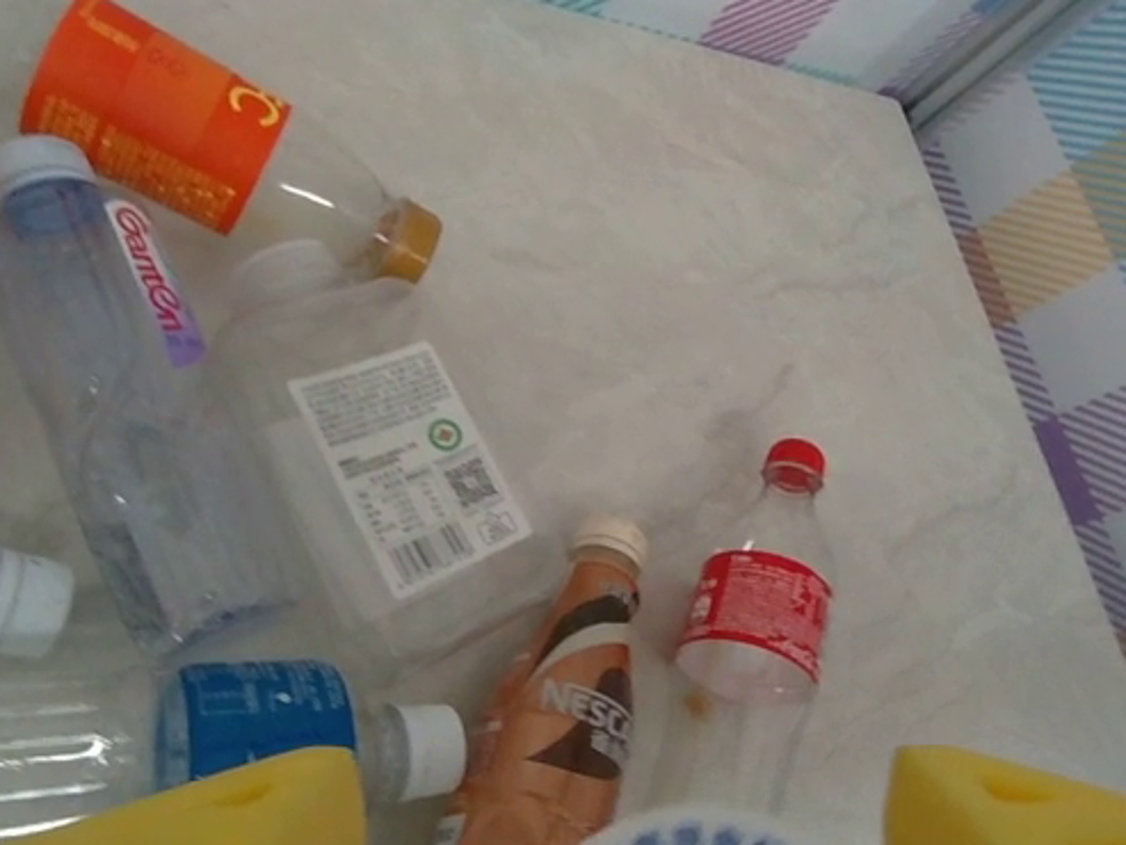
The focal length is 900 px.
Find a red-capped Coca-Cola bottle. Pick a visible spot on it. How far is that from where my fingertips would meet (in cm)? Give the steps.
Where the fingertips would meet: at (622, 794), depth: about 9.3 cm
Red-capped Coca-Cola bottle: at (748, 656), depth: about 37.2 cm
Forward = object depth - fingertip depth = 37.2 - 9.3 = 27.9 cm
Right of the fingertips: about 5.4 cm
Down from the fingertips: about 4.8 cm
Total distance = sqrt(forward^2 + right^2 + down^2) = sqrt(27.9^2 + 5.4^2 + 4.8^2) = 28.8 cm
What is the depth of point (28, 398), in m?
0.293
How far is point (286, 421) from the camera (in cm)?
30.1
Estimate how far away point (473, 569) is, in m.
0.318
